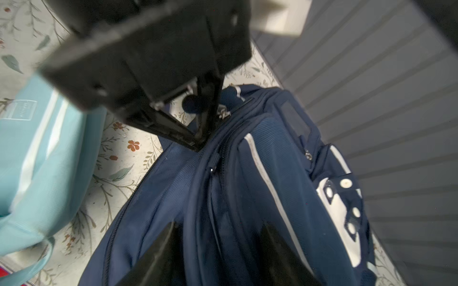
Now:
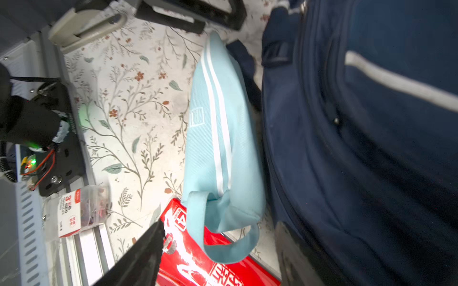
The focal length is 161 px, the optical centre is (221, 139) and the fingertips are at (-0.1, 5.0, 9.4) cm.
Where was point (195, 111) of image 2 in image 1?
[23, 103]
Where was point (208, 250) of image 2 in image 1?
out of view
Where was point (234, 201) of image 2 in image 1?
[16, 217]
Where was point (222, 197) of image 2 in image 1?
[12, 212]
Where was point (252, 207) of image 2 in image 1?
[37, 224]
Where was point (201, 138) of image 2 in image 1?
[17, 136]
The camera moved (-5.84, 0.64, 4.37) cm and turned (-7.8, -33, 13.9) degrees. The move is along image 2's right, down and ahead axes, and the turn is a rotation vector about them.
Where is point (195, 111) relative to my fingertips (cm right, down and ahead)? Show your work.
In image 1: (23, 103)
Lens distortion: small
Corrected for the turn = (23, 103) rotated by (7.8, 33, -13.9) degrees = (163, 120)
Disparity in x = 163 - 195 = -32 px
Pixels from centre = 163 - 221 = -58 px
Depth = (focal length × move right - pixels from centre × move ahead) / disparity = (161 × (-5.84) - (-58) × 4.37) / (-32) = (-940.24 - (-253.46)) / (-32) = -686.78 / (-32) = 21.5 cm
Right of the camera ≈ -3.4 cm
Down from the camera ≈ -3.5 cm
Offset = (right, down, depth) - fingertips = (-3.4, -3.5, 21.5) - (-0.1, 5.0, 9.4) = (-3.3, -8.5, 12.1) cm
Between the fingers? no
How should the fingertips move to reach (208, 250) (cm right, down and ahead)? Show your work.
In image 1: out of view, so can't triangulate
Depth ≈ 14.3 cm
Right of the camera ≈ -1.1 cm
Down from the camera ≈ 9.3 cm
Offset = (right, down, depth) - fingertips = (-1.1, 9.3, 14.3) - (-0.1, 5.0, 9.4) = (-1.0, 4.3, 4.9) cm
Between the fingers? no
